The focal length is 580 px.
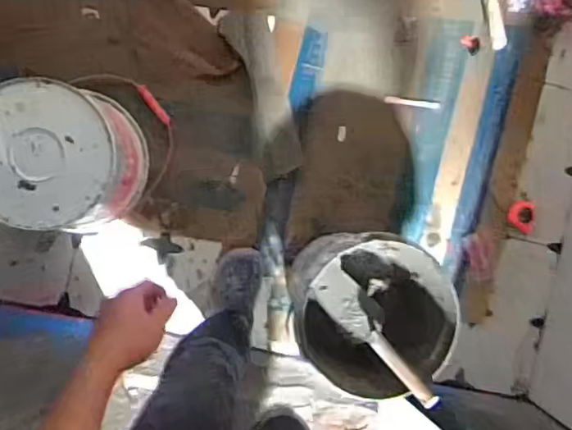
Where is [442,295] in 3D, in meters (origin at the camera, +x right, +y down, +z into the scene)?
(0.305, 0.155, 1.134)

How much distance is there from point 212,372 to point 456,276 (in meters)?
0.771

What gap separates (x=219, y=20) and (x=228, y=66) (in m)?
0.110

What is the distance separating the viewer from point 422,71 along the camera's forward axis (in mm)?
1455

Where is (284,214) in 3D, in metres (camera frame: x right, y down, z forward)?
(-0.003, -0.001, 1.417)

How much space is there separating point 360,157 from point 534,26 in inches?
20.64

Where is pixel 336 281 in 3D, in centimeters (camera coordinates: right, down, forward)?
(10.8, 14.1, 124.8)

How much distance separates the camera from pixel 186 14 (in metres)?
1.382

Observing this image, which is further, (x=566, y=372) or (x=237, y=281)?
(x=566, y=372)

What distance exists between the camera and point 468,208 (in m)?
1.470

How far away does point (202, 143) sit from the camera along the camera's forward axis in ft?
4.634

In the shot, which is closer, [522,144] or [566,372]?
[522,144]

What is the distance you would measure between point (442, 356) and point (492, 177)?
55.2cm

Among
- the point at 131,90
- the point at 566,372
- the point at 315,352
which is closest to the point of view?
the point at 315,352

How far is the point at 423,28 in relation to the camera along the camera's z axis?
4.752ft

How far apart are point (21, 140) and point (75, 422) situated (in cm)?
67.3

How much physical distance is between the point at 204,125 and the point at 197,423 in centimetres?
74.7

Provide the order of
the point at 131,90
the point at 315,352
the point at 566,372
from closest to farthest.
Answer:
the point at 315,352
the point at 131,90
the point at 566,372

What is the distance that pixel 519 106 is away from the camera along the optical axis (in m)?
1.468

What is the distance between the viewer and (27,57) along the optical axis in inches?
53.79

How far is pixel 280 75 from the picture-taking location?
139.9 cm

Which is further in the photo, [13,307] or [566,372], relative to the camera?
[566,372]

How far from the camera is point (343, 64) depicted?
57.72 inches
